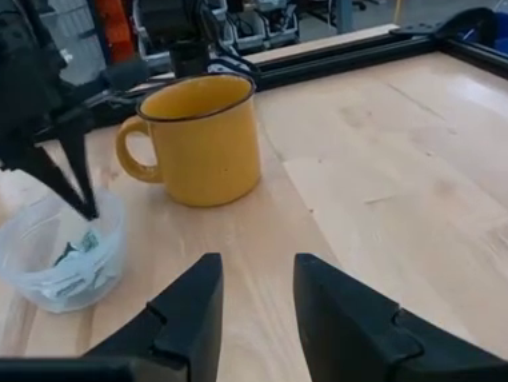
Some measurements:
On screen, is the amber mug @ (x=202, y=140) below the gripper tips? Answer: No.
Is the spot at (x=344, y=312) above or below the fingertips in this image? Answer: The spot at (x=344, y=312) appears below the fingertips in the image.
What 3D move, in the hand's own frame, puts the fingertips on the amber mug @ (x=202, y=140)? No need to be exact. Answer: Move 2 cm to the left, 3 cm down and 26 cm forward.
